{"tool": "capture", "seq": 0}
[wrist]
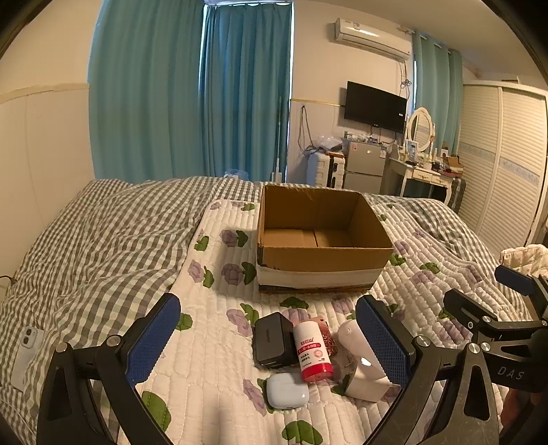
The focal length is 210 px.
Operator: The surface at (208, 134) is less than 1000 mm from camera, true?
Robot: no
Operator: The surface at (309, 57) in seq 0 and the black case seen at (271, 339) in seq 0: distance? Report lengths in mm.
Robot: Close to 2437 mm.
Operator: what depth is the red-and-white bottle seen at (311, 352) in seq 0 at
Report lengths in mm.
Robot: I'd estimate 212 mm.
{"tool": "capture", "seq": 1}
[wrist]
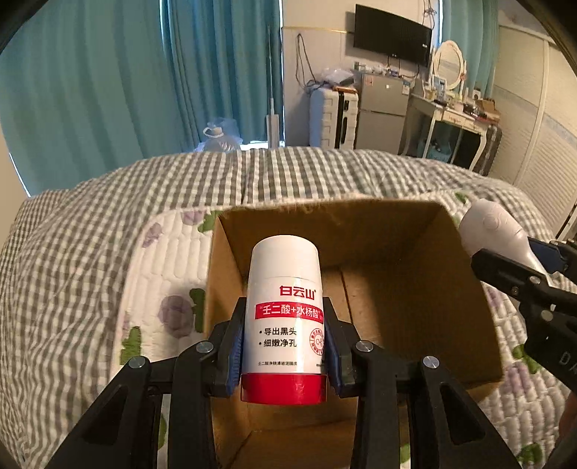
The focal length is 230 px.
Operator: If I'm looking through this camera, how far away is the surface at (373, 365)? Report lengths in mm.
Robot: It's about 62 mm away.
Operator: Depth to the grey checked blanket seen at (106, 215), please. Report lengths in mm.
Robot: 277 mm from the camera.
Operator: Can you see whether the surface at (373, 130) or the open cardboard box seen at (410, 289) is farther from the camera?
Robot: My answer is the surface at (373, 130).
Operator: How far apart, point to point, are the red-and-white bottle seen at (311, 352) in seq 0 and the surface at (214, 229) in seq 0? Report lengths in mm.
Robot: Looks like 318 mm.
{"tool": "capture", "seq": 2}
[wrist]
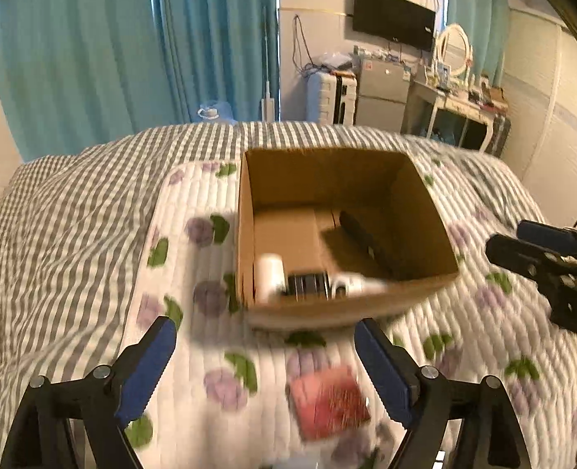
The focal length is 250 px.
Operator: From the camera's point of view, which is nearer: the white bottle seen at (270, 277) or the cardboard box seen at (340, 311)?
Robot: The cardboard box.
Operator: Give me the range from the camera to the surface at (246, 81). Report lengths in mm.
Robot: Maybe 1833 mm.
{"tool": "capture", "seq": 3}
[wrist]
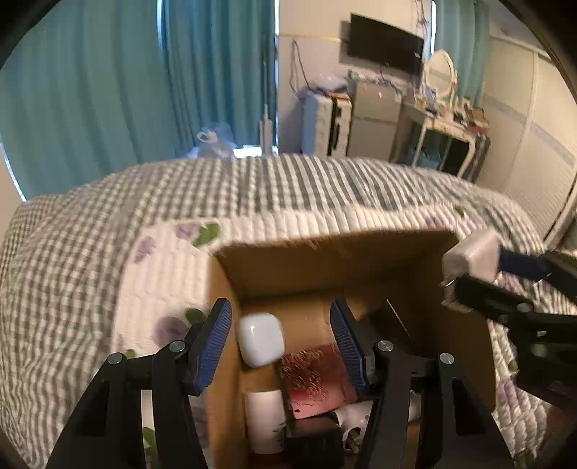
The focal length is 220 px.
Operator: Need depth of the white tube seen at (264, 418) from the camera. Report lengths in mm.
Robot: 148 mm from the camera.
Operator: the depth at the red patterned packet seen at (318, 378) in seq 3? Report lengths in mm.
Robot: The depth is 187 mm.
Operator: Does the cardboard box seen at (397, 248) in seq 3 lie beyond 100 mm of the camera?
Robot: yes
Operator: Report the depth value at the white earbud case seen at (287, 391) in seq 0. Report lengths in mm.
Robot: I'd estimate 184 mm.
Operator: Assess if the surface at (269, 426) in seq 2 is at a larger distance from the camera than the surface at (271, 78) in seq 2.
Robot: no
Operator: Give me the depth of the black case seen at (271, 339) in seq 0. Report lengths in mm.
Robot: That's 237 mm.
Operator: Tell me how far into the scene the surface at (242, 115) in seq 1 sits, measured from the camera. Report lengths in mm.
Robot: 1807 mm from the camera.
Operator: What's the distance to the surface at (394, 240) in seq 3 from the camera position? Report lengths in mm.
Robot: I'd say 175 mm.
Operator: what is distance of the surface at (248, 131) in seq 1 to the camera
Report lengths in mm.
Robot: It's roughly 1941 mm from the lens.
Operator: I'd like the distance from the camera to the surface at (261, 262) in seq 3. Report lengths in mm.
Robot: That's 171 mm.
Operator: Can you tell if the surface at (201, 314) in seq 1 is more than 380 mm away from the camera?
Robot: no
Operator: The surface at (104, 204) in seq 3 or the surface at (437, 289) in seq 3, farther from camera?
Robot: the surface at (104, 204) in seq 3
